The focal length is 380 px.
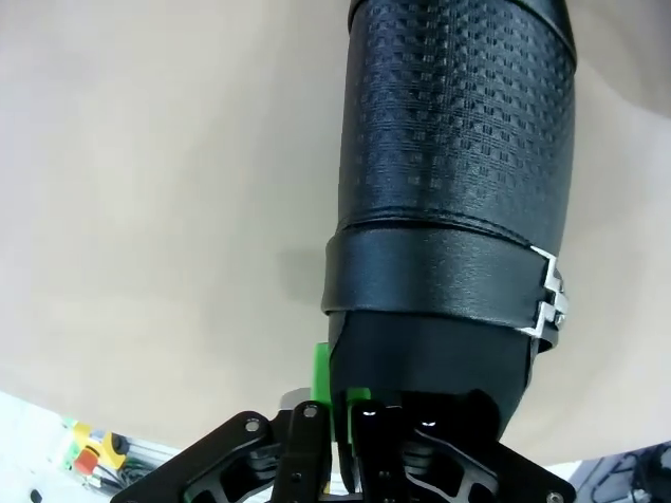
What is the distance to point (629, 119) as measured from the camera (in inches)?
5.35

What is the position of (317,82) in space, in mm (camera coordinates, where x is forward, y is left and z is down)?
(149, 7, -70)

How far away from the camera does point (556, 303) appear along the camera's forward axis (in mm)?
91

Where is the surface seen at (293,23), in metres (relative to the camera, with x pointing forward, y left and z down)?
(0.137, 0.017, -0.094)

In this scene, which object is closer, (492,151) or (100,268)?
(492,151)

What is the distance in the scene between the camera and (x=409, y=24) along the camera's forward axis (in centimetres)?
9.0

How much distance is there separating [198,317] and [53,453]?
0.592 metres

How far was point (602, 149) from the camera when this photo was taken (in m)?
0.145

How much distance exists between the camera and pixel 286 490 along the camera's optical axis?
0.076m

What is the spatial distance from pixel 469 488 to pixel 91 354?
275 mm

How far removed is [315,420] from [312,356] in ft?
0.392

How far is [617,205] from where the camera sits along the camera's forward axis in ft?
0.512

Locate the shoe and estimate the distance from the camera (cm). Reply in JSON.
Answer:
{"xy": [462, 155], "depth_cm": 8.8}

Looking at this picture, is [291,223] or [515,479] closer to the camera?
[515,479]

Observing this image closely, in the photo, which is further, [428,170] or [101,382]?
[101,382]

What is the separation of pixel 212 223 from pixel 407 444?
13.8cm

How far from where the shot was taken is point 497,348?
8.8 centimetres

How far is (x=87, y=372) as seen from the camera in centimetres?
25.6
